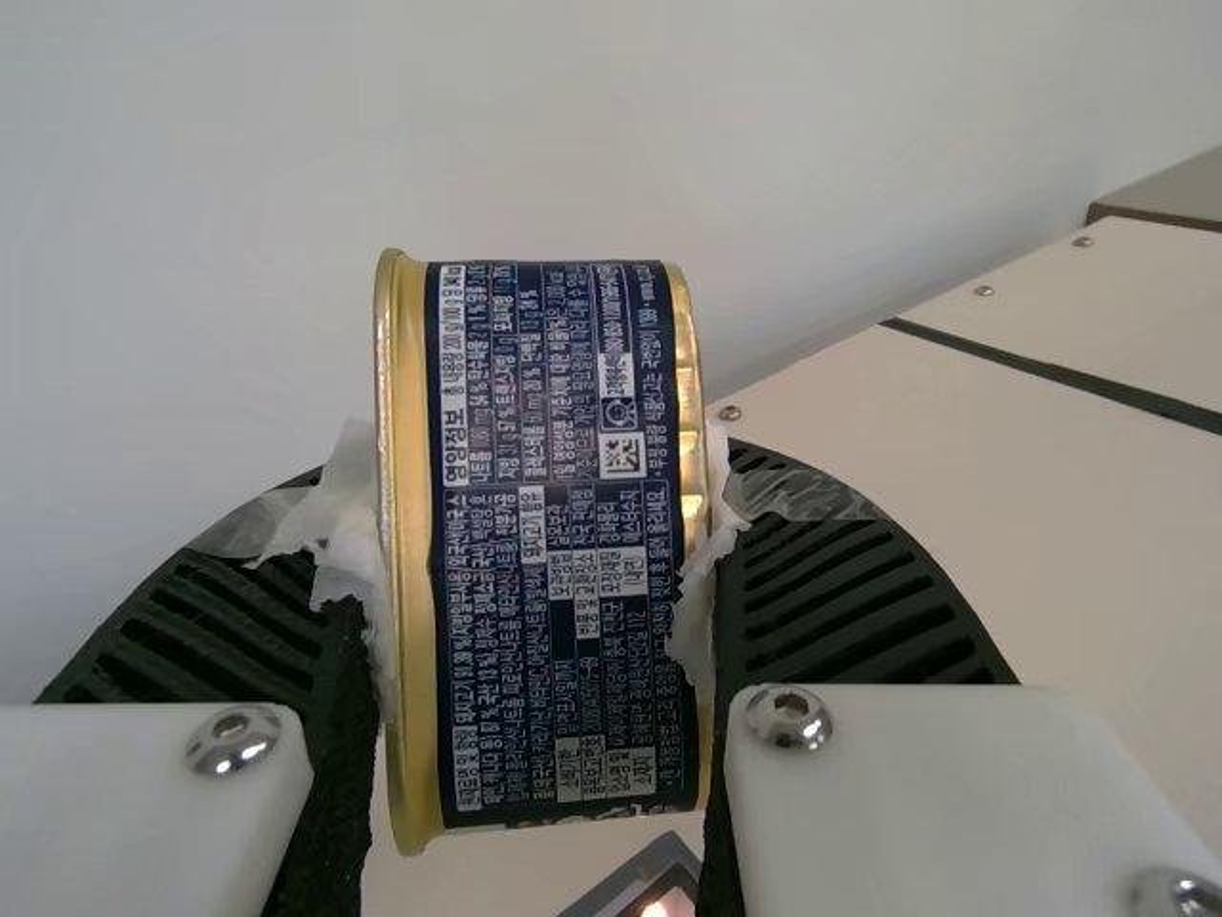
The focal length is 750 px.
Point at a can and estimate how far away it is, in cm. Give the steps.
Pixel: (558, 545)
Edge pixels: (536, 262), (551, 822)
Span in the image = sqrt((551 - 536)**2 + (822 - 262)**2) = 560 px
True span ~ 7.7 cm
Distance from the camera = focal length * true span / span in the image = 750 * 7.7 / 560 = 10.3 cm
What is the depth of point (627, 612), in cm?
10.1
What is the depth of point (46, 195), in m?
0.286
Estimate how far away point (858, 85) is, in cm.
46.1
